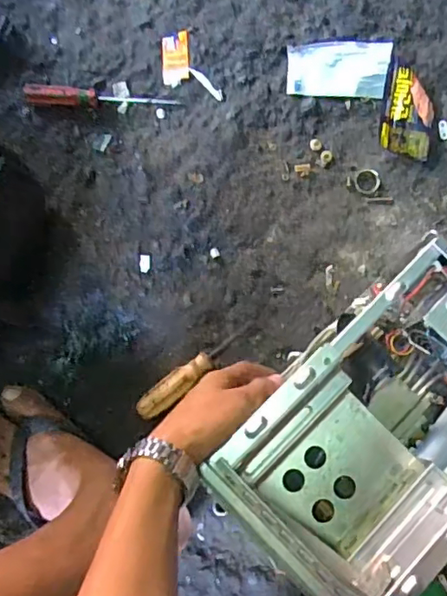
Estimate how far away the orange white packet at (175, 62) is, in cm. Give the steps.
Opposite edges: (174, 34), (176, 86)
Actual span ≈ 6.7 cm
Span in the image = √((176 - 174)² + (86 - 34)²) = 52 px
Focal length ≈ 550 px
Distance = focal length · actual span / span in the image = 550 · 6.7 / 52 = 70.9 cm
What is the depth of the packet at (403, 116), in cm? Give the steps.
Opposite edges: (411, 67), (393, 153)
Actual span ≈ 10.9 cm
Span in the image = √((411 - 393)² + (153 - 67)²) = 88 px
Distance = focal length · actual span / span in the image = 550 · 10.9 / 88 = 68.1 cm
